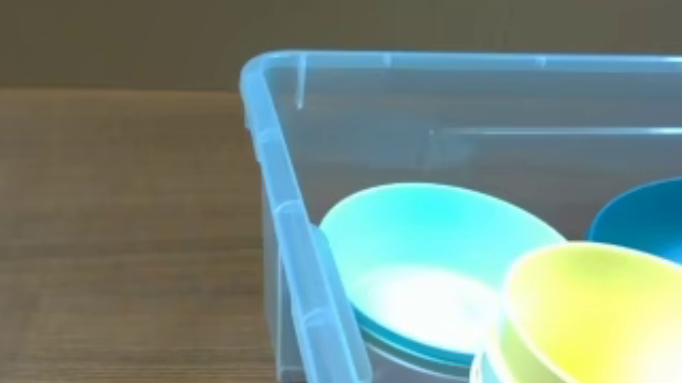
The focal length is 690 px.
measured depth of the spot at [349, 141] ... 35.5 cm
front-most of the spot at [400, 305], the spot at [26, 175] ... The spot at [400, 305]
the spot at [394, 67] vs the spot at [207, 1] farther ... The spot at [207, 1]
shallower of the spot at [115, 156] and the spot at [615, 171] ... The spot at [615, 171]
